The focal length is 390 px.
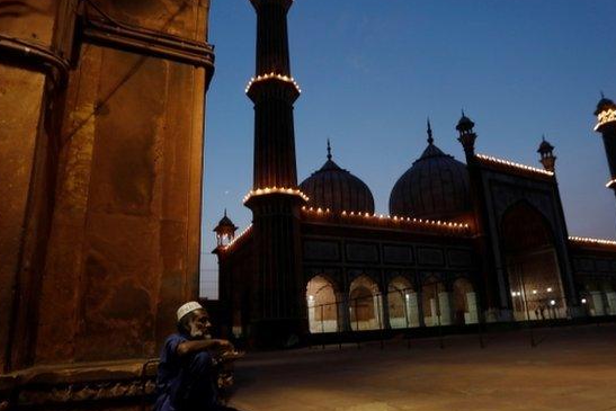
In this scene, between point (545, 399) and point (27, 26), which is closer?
point (27, 26)

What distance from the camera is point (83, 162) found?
2726 millimetres

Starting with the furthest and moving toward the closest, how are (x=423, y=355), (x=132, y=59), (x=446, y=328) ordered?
(x=446, y=328) > (x=423, y=355) > (x=132, y=59)

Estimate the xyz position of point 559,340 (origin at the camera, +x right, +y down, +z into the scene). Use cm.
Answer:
(744, 401, 1093)

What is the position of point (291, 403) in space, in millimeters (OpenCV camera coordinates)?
(-191, 2322, 4400)

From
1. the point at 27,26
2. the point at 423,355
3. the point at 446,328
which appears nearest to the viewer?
the point at 27,26

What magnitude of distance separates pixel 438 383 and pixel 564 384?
4.81 ft

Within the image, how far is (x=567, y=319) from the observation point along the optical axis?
2402cm

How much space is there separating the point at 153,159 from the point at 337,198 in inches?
1056

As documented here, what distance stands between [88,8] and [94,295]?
211cm

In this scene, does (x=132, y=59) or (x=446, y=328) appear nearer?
(x=132, y=59)

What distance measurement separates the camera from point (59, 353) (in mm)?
2351

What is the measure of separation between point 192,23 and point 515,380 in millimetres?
5465

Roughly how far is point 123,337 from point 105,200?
908 mm

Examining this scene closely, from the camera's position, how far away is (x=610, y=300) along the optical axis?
95.9 ft

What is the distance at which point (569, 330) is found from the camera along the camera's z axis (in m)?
16.9

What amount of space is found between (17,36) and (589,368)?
23.7 feet

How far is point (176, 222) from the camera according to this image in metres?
2.80

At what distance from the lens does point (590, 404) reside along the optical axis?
10.7ft

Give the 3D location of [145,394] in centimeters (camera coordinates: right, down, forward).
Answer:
(-95, 112, 225)

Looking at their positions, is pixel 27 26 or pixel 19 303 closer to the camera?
pixel 19 303

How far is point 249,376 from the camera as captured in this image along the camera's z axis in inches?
293

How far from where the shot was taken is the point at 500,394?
13.2ft
